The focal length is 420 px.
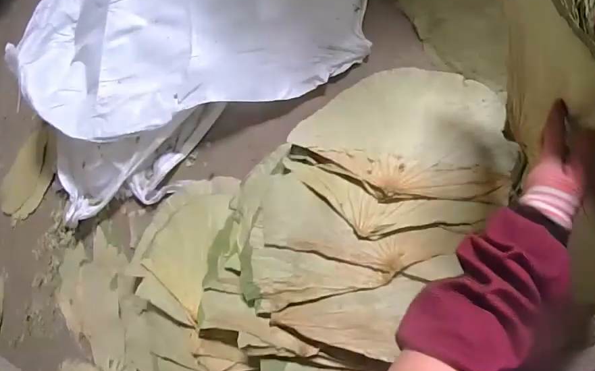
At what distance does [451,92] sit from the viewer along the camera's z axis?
0.716 m

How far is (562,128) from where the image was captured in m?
0.372

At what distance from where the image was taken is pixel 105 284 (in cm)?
95.7

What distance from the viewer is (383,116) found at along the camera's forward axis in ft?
2.470

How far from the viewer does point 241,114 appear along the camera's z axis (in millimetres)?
918

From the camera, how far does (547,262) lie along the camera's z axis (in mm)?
301

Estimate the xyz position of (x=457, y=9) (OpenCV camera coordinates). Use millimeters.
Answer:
(302, -365, 746)

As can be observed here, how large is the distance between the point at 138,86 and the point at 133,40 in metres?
0.136

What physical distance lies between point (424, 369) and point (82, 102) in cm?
104.0

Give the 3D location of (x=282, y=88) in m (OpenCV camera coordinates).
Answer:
(-0.036, -0.199, 0.852)

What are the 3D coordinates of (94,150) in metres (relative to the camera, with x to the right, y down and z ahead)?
(-0.543, -0.093, 0.996)

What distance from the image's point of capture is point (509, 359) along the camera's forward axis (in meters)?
0.294

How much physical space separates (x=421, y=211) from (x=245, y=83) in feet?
1.511

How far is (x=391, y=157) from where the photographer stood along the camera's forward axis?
69.8cm

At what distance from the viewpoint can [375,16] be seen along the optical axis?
85.4 cm
